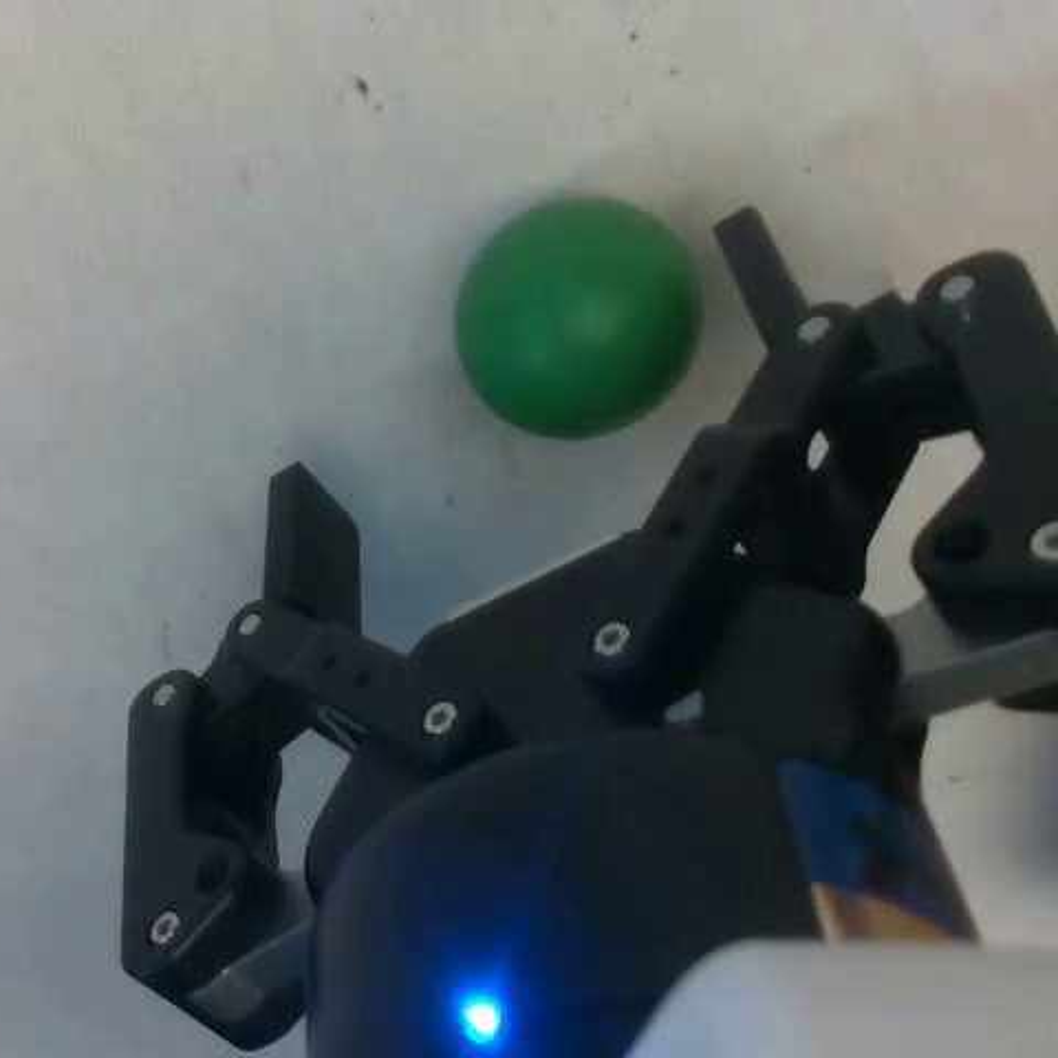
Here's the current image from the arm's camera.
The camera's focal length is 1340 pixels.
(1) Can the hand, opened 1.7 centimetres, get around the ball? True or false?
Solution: false
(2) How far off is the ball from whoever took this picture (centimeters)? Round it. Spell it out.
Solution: twenty-two centimetres
